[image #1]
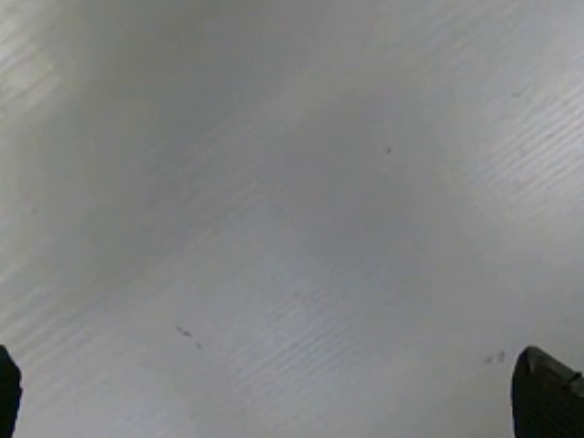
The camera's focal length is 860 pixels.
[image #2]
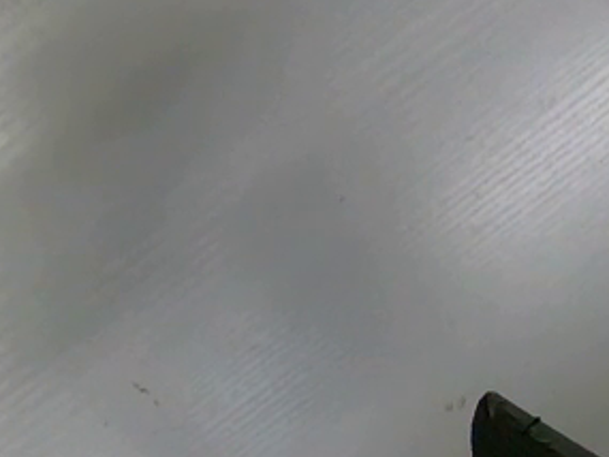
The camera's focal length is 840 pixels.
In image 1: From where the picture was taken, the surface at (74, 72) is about 27.5 centimetres away.
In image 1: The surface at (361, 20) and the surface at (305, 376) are 12.8 centimetres apart.
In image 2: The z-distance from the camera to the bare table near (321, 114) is 29.3 centimetres.
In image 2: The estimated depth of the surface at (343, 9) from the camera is 29.1 centimetres.
